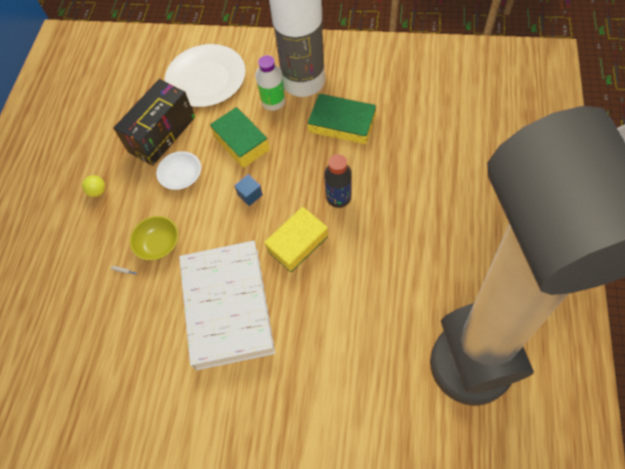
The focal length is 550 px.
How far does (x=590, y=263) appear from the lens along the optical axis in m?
0.35

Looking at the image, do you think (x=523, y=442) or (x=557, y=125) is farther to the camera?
(x=523, y=442)

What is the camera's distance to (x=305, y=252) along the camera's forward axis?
91.1cm

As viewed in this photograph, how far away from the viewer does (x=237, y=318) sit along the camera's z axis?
0.86 metres

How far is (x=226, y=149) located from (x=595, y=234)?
2.613 feet

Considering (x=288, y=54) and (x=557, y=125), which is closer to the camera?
(x=557, y=125)

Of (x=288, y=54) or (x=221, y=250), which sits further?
(x=288, y=54)

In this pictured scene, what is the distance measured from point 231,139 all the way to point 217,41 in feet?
0.98

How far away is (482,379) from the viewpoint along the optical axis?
27.14 inches

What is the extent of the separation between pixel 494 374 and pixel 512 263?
285mm

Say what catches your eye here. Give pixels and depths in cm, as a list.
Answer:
- bottle (270, 84): 101.6 cm
- sponge (296, 239): 90.9 cm
- cube (248, 190): 96.2 cm

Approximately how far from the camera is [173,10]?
2.58 metres

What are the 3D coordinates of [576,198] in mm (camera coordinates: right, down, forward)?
(165, -22, 348)

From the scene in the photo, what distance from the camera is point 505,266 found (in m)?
0.47

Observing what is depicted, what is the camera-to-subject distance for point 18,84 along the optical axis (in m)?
1.15

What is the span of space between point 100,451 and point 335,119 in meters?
0.68

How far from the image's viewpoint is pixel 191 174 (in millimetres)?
1019

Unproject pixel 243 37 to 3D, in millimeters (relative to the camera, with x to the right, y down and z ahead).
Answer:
(-149, -423, 1176)
